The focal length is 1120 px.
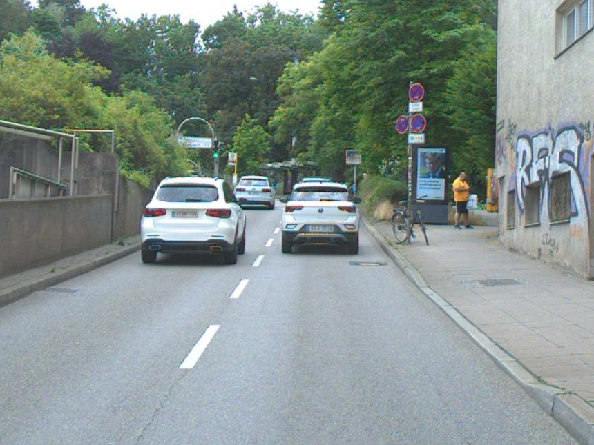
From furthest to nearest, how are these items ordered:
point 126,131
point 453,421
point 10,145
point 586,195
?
1. point 126,131
2. point 10,145
3. point 586,195
4. point 453,421

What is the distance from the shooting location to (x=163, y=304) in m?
14.7

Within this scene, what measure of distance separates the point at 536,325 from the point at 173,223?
10.1 meters

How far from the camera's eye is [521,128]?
23.3 m

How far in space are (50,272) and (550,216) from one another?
8.88 m

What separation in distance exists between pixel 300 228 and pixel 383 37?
1471 cm

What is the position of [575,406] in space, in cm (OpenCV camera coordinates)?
(184, 116, 733)

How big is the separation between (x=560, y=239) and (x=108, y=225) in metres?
9.87

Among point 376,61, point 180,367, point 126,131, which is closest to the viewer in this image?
point 180,367

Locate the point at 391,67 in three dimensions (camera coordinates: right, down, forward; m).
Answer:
(3.21, -5.02, 37.71)

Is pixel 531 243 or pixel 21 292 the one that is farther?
pixel 531 243

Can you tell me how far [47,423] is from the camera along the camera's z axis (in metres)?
7.33

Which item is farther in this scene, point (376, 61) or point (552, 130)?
point (376, 61)

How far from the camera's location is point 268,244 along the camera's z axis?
92.0 feet

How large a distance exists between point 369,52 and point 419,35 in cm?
427

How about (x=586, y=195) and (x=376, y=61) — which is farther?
(x=376, y=61)

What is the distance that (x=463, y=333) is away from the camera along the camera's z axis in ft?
39.0

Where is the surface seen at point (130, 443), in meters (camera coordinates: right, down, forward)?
(-1.00, 1.27, 6.82)

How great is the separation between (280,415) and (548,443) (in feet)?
5.93

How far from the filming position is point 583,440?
696cm

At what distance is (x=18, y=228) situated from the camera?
16615 mm

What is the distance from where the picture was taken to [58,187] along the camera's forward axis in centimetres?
2033

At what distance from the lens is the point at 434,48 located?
3742 cm
